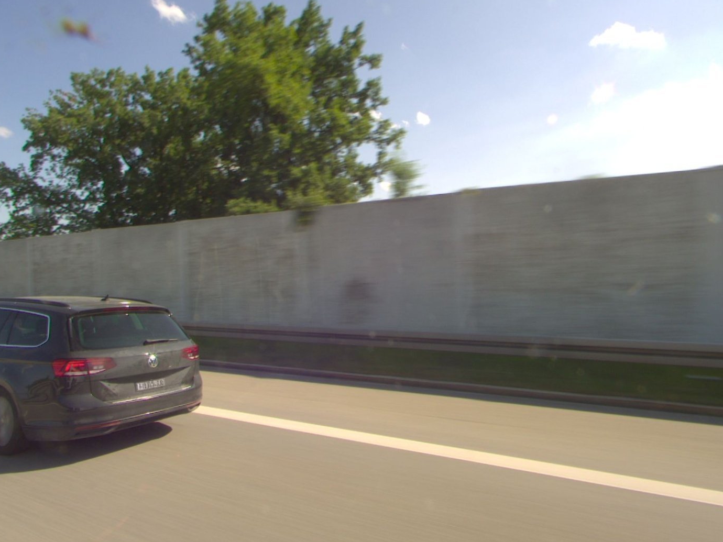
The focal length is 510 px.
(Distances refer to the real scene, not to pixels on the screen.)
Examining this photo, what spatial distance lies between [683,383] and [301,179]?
27355mm

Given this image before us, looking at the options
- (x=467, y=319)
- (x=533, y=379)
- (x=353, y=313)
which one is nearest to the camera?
(x=533, y=379)

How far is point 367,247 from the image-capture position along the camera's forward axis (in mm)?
11236

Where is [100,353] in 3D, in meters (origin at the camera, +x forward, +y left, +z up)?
(4.09, 2.10, -0.64)

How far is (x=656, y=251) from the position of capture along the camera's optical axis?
8582 mm

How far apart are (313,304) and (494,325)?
4238mm

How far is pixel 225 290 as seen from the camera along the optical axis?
13416 mm

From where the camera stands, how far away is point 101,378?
13.0 ft

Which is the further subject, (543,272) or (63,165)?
(63,165)

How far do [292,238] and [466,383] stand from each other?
241 inches

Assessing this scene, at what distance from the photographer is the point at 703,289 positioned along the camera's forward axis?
8.27 metres

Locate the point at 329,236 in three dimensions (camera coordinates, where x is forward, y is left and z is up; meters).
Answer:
(11.78, 0.72, 0.76)

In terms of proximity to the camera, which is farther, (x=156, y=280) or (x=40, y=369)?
(x=156, y=280)

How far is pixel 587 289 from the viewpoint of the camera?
9102 millimetres

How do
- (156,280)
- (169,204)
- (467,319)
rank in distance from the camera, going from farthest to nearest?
(169,204) > (156,280) > (467,319)

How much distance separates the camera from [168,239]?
14.5m

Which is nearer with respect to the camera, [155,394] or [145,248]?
[155,394]

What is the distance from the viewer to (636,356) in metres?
6.99

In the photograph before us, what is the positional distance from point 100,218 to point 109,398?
4702 cm

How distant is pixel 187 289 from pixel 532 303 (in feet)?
30.1

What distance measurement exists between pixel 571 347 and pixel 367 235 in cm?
515

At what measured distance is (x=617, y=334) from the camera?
885 cm

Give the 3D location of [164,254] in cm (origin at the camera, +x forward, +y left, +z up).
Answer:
(1457, 559, 45)
